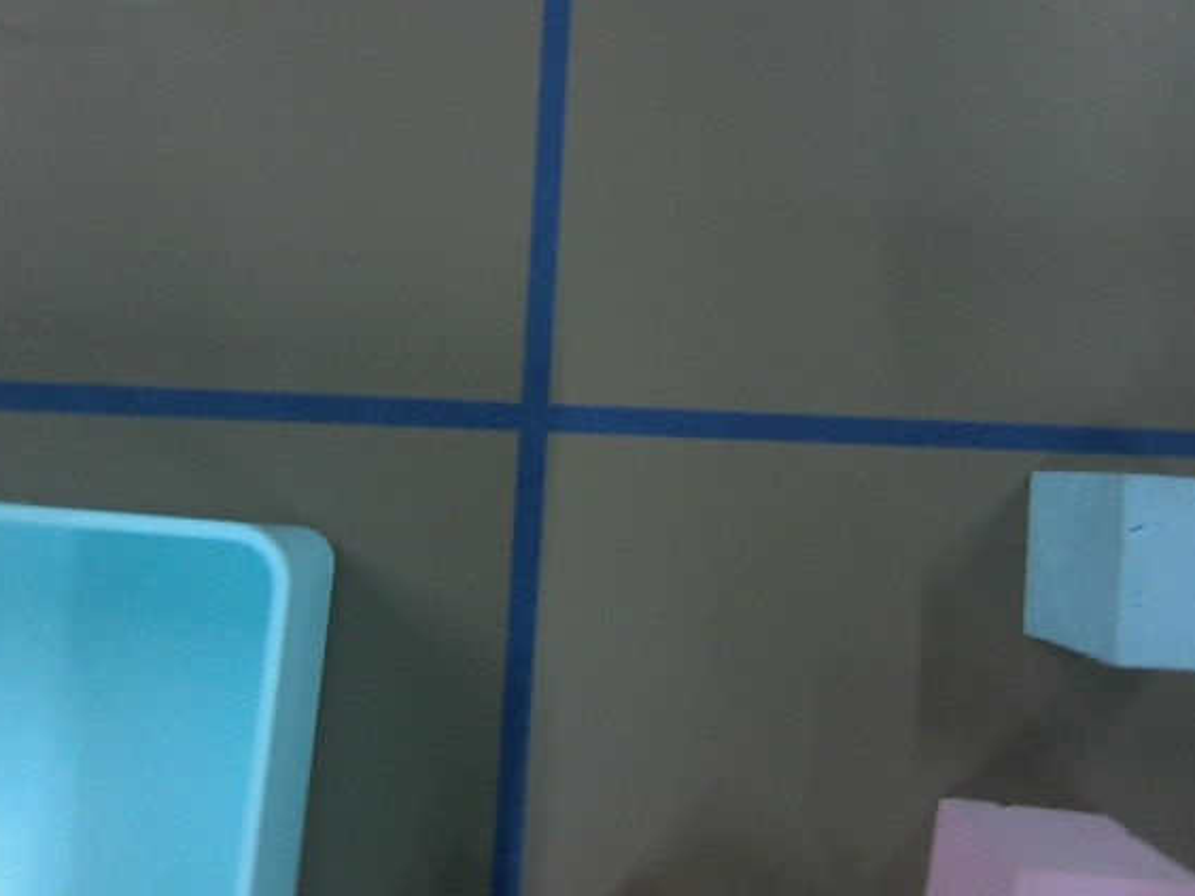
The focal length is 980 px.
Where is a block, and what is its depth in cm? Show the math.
Pixel: (1157, 572)
Opposite edges: (1159, 667), (1169, 476)
Span in pixels = sqrt((1169 - 1159)**2 + (667 - 476)**2) = 191 px
True span ~ 5.9 cm
Distance = focal length * true span / span in pixels = 980 * 5.9 / 191 = 30.3 cm
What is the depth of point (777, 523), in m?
0.356
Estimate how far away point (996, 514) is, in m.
0.364
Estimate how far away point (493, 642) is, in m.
0.346
